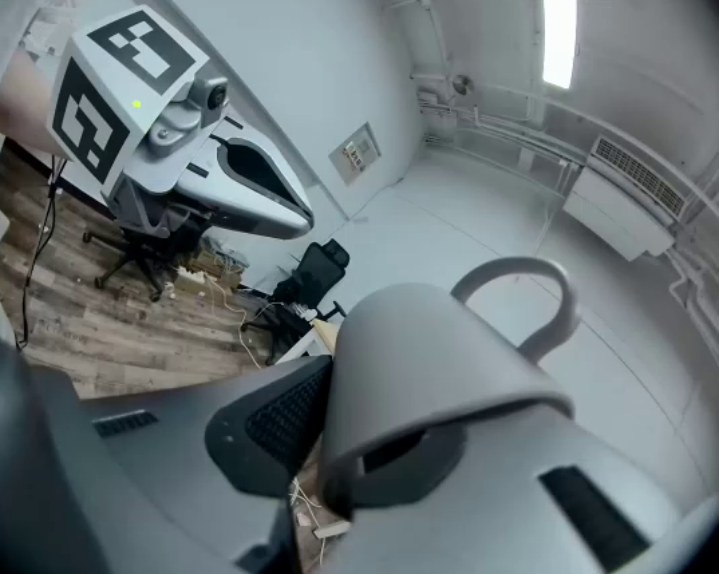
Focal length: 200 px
Tell me the distance from the viewpoint to the spot at (x=334, y=98). [m] No need to be exact. 1.2
I'm trying to tell which is farther from the camera, the spot at (x=225, y=289) or the spot at (x=425, y=192). spot at (x=425, y=192)
Range to the spot at (x=445, y=113)? [m] No need to be exact. 1.6
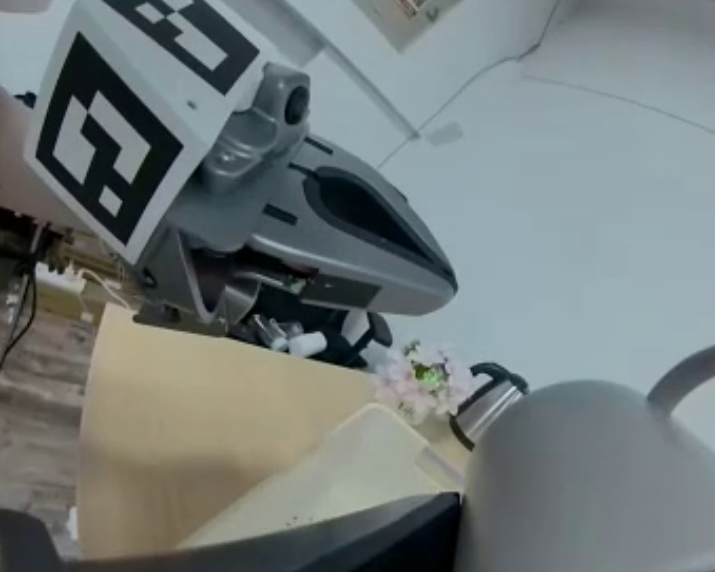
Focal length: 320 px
Tell me the distance from the viewpoint to the spot at (x=490, y=271). [m] No need to be exact. 1.1
I'm trying to tell which is farther from the camera, the spot at (x=418, y=169) or the spot at (x=220, y=492). spot at (x=418, y=169)
Range to the spot at (x=490, y=330)? [m] No need to be exact. 1.0
